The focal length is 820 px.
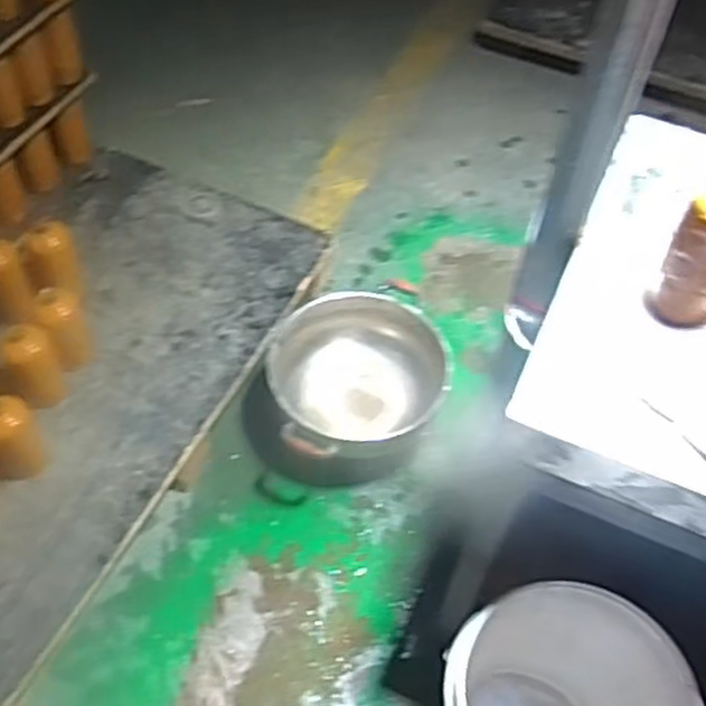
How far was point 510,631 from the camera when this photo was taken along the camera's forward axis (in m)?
1.34

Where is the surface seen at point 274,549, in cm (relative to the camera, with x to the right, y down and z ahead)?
(-14.4, 36.0, 147.3)

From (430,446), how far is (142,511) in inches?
21.92

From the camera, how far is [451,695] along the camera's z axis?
102.7cm

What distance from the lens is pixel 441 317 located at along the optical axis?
6.100 ft

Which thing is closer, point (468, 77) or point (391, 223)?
point (391, 223)

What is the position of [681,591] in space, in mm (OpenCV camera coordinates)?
(646, 473, 1615)

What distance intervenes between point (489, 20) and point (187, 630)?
1765mm

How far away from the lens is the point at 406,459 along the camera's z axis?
1631 millimetres

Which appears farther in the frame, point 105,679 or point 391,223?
point 391,223

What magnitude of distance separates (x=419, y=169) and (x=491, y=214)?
0.778ft

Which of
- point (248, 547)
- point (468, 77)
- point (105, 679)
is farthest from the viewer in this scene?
point (468, 77)

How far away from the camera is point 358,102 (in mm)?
2240

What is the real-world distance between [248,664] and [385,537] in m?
0.33

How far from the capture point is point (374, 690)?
1349 mm

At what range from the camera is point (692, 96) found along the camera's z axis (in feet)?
6.53

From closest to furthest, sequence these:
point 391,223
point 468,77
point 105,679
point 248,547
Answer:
point 105,679
point 248,547
point 391,223
point 468,77

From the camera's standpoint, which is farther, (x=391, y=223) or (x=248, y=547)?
(x=391, y=223)

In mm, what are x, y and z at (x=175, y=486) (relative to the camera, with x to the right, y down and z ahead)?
(-328, 247, 1489)

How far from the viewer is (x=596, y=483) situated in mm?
882

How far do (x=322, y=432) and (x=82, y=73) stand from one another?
0.96m

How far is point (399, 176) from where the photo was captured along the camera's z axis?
2.07 metres

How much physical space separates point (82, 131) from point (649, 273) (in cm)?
132.7
